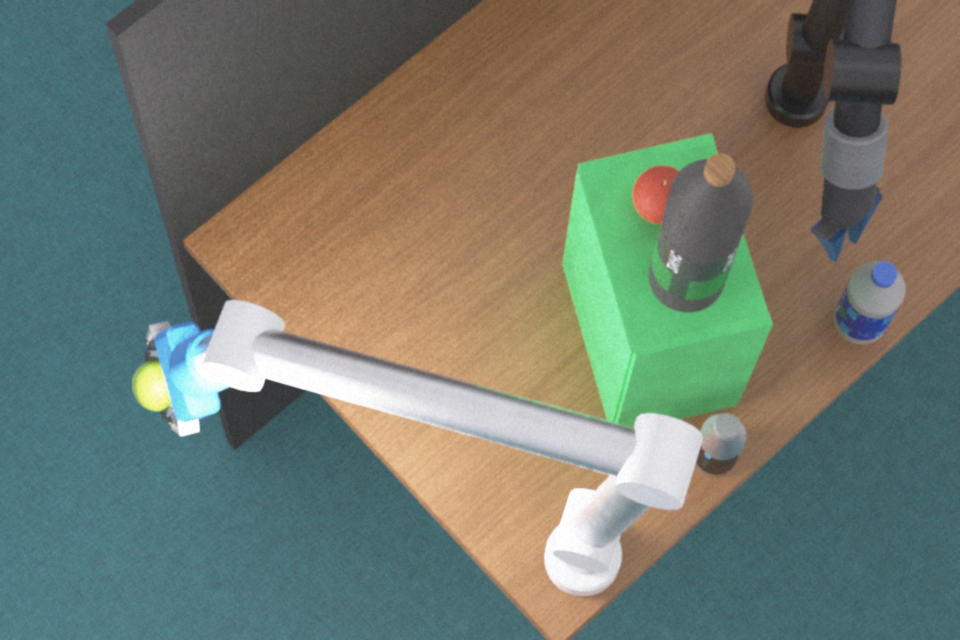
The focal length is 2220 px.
### please estimate depth for the bottle near x=700, y=233
Use centimeters.
231 centimeters.

### Which is the closer of the two, pixel x=852, y=330 or pixel x=165, y=448?
Pixel x=852, y=330.

### Checking: how far is pixel x=606, y=398 from my camera right now (centimeters)?
277 centimeters.

### Of pixel x=893, y=3 and pixel x=523, y=8, which lies nearer to the camera?
Pixel x=893, y=3.

### What distance separates pixel x=175, y=335 from the camera (centimeters)?
253 centimeters.

### Tell me the distance from the viewpoint to pixel x=258, y=167. Use centimeters.
287 centimeters.

